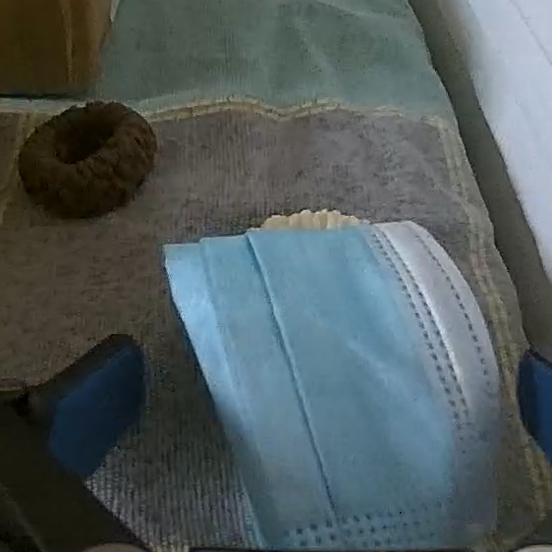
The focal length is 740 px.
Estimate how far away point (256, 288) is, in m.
0.146
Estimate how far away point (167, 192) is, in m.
0.212
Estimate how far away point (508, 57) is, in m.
0.273
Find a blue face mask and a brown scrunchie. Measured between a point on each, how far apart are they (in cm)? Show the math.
Blue face mask: pixel (343, 349), depth ≈ 13.6 cm
Brown scrunchie: pixel (64, 158), depth ≈ 21.6 cm
Difference across the image ≈ 9.3 cm
Depth difference = 21.6 - 13.6 = 8.0 cm
Straight-line distance = √(difference across the image² + depth difference²) = √(9.3² + 8.0²) = 12.3 cm
